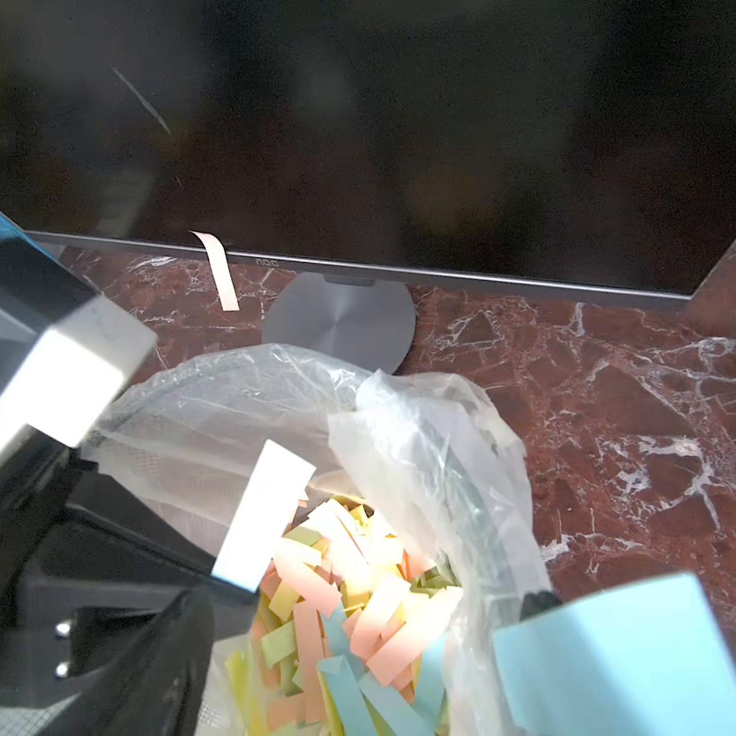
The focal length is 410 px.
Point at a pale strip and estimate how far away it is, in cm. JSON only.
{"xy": [262, 516], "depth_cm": 15.9}
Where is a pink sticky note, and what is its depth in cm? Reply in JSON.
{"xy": [219, 276], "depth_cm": 37.6}
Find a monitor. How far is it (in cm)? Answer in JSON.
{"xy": [362, 127], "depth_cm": 21.9}
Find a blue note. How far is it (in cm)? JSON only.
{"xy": [616, 657], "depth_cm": 5.8}
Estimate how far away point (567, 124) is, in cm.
18.6
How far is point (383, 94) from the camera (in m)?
0.20
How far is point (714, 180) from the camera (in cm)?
18.8
